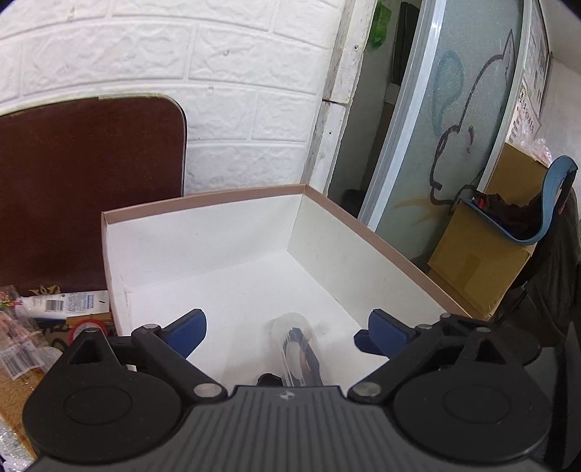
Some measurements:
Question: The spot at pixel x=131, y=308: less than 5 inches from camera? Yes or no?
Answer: No.

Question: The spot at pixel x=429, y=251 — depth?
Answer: The depth of the spot at pixel x=429, y=251 is 36.5 inches.

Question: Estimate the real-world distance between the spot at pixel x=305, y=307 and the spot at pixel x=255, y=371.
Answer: Measured in 3D, the distance from the spot at pixel x=305, y=307 to the spot at pixel x=255, y=371 is 4.4 inches.

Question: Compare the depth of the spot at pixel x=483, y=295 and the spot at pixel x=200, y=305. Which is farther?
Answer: Comparing the spot at pixel x=483, y=295 with the spot at pixel x=200, y=305, the object at greater depth is the spot at pixel x=483, y=295.

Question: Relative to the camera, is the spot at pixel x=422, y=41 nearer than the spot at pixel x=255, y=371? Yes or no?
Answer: No.

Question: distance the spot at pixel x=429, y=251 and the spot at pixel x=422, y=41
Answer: The distance of the spot at pixel x=429, y=251 from the spot at pixel x=422, y=41 is about 30.4 inches.

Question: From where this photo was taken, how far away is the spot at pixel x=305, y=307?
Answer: In camera coordinates, the spot at pixel x=305, y=307 has a depth of 13.1 inches.

